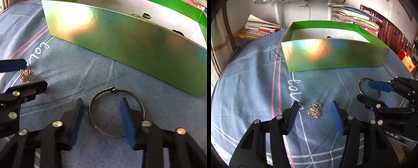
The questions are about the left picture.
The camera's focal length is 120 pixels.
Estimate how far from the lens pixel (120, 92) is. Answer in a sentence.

Relative to the camera, pixel (120, 92) sits at a depth of 142 mm.

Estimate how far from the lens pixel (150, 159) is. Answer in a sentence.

Relative to the camera, pixel (150, 159) sits at a depth of 50 mm.

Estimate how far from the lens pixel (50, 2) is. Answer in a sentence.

Relative to the camera, pixel (50, 2) sits at a depth of 128 mm.

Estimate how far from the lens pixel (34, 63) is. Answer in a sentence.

Relative to the camera, pixel (34, 63) sits at a depth of 161 mm.

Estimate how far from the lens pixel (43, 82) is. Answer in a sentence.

Relative to the camera, pixel (43, 82) sits at a depth of 126 mm.

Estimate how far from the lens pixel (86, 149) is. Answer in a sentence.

Relative to the camera, pixel (86, 149) sits at a depth of 106 mm.

